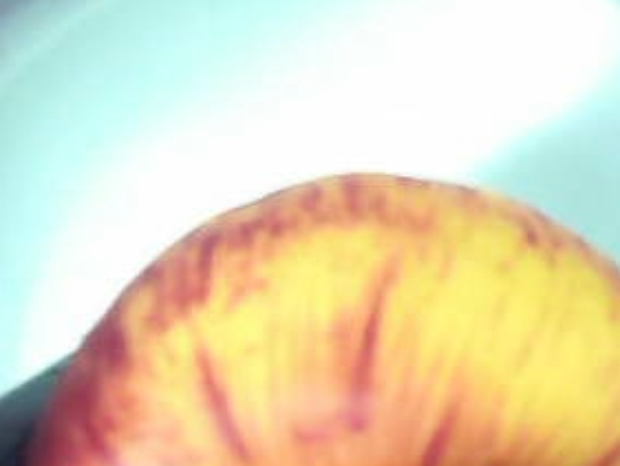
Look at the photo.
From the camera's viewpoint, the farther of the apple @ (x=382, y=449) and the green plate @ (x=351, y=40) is the green plate.
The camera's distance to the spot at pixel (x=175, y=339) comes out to 8.2 centimetres.
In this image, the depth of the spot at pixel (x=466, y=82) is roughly 21.3 centimetres.
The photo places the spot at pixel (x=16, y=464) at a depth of 9.8 centimetres.
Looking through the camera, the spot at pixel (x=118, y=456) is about 8.1 centimetres away.
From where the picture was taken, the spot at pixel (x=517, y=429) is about 7.8 centimetres away.
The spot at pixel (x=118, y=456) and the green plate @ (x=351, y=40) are 14.7 centimetres apart.
